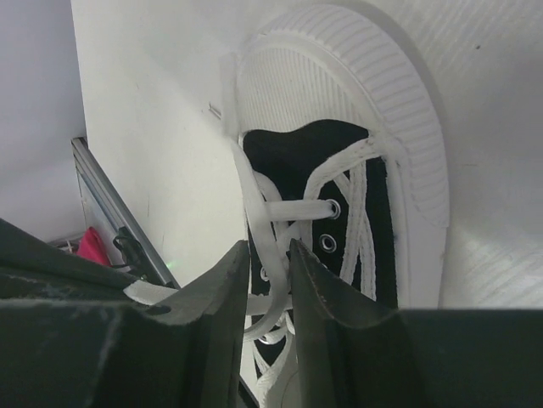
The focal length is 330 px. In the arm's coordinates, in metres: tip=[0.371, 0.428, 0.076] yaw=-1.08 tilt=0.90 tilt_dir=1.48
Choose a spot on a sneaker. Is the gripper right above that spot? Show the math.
Sneaker: pixel (333, 127)
Spot straight below the gripper: (269, 247)
Error right in the image ≈ 0.016 m
Error up in the image ≈ 0.054 m
Image right, in the arm's axes = (cos(yaw), sin(yaw)) = (cos(-1.08), sin(-1.08)) = (0.471, -0.882)
Image up, in the arm's axes = (-sin(yaw), cos(yaw)) = (0.882, 0.471)
Move = error right × image right + error up × image up = 0.016 × (0.471, -0.882) + 0.054 × (0.882, 0.471) = (0.055, 0.011) m
New position = tip + move = (0.371, 0.428) + (0.055, 0.011) = (0.426, 0.439) m
Length of the move = √(0.055² + 0.011²) = 0.056 m
Lined up (within 0.02 m)? 0.056 ≥ 0.02, so no
